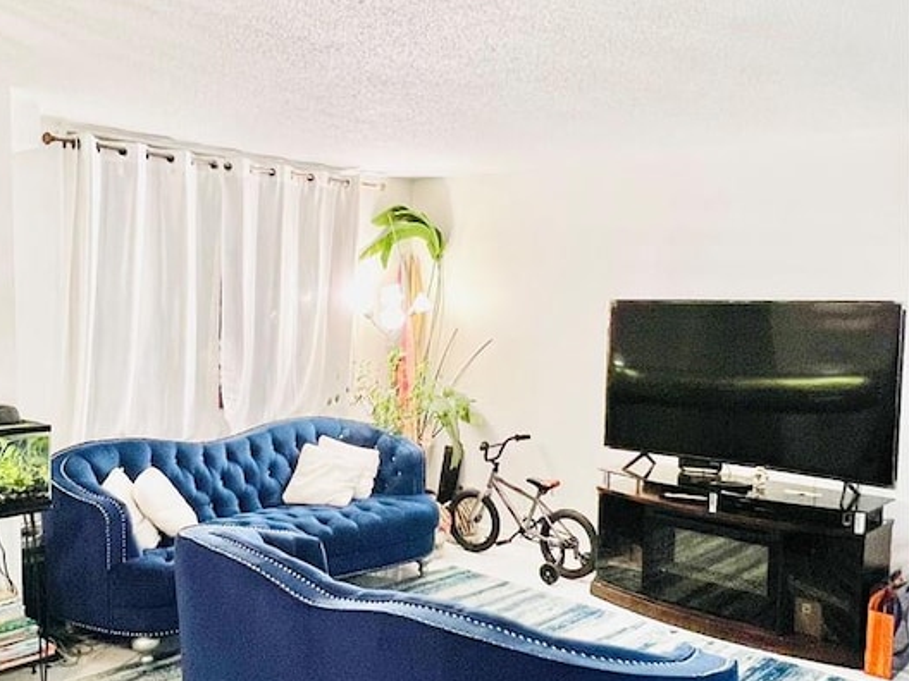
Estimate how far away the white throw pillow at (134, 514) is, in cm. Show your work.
Edges: (110, 471), (156, 548)
Real size ≈ 41.8 cm
Apparent size = √((156 - 110)² + (548 - 471)²) = 90 px
Focal length ≈ 860 px
Distance = focal length × real size / apparent size = 860 × 41.8 / 90 = 399.4 cm
